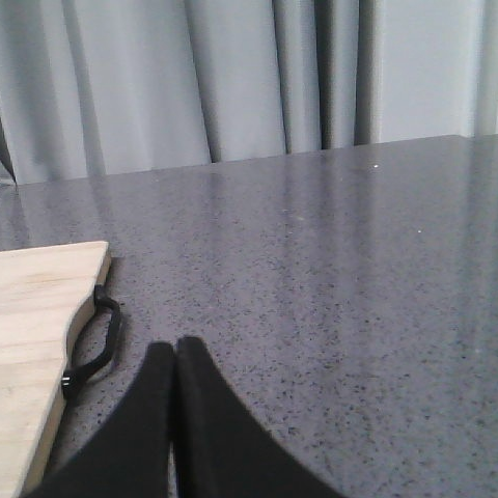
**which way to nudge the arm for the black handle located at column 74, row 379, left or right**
I'd say left.

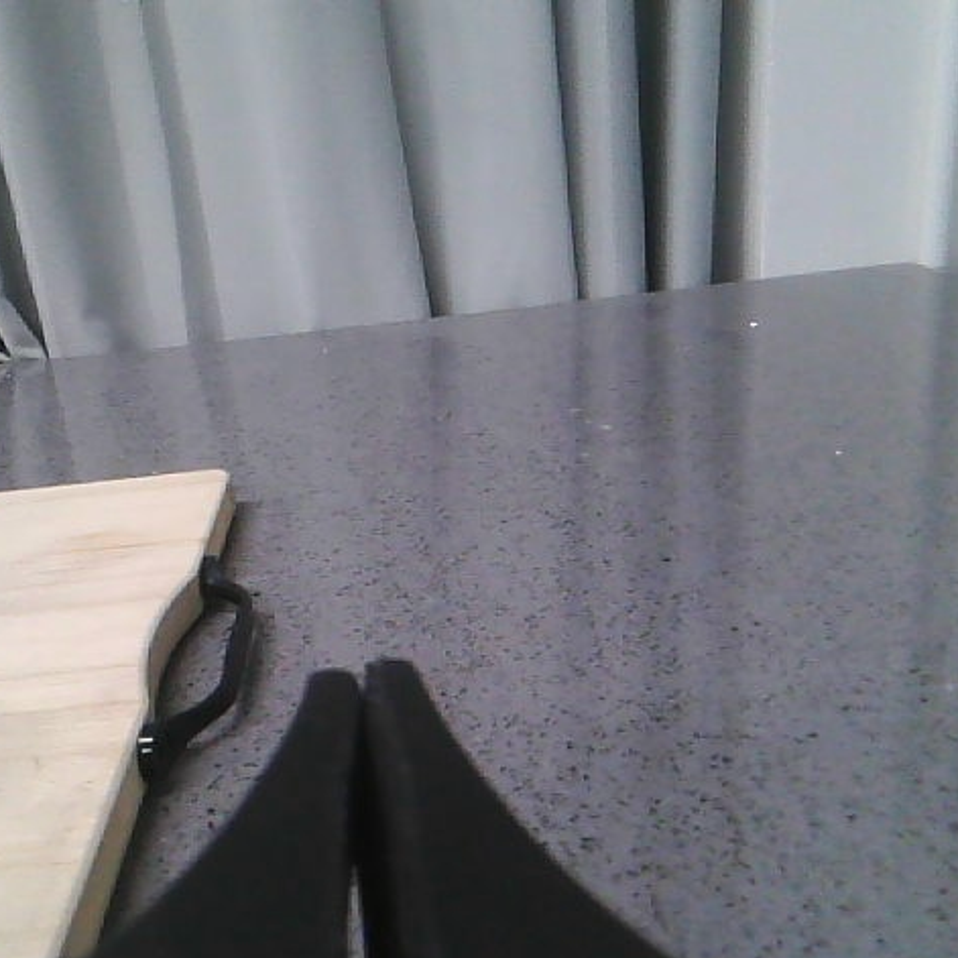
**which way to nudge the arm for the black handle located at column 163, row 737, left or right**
I'd say left.

